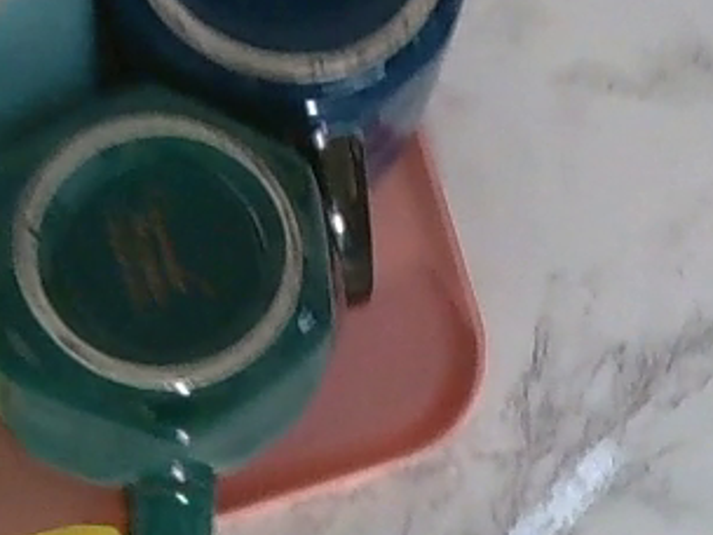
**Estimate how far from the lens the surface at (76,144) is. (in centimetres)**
15.7

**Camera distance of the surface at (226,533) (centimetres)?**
25.9

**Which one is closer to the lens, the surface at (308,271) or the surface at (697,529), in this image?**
surface at (308,271)

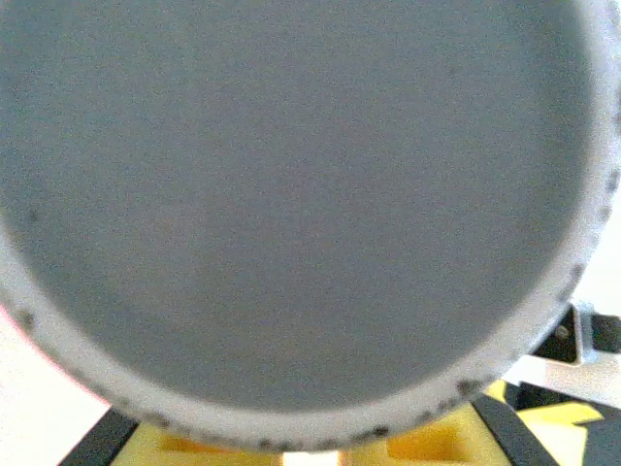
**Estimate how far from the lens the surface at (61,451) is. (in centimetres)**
27.2

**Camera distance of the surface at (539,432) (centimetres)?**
18.0

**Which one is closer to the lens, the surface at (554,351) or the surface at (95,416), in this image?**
surface at (554,351)

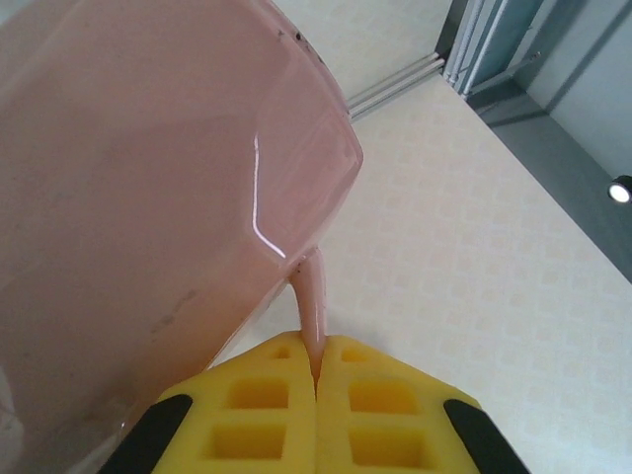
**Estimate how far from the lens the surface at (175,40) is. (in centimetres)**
7.2

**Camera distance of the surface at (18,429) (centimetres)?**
7.7

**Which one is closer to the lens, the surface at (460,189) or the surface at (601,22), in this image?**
surface at (460,189)

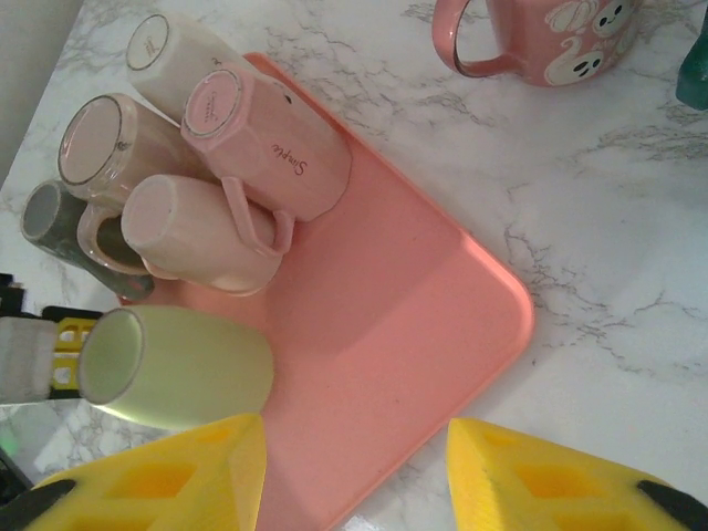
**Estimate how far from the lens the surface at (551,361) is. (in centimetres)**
25.6

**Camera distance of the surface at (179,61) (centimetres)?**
31.6

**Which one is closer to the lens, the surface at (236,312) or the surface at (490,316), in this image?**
surface at (490,316)

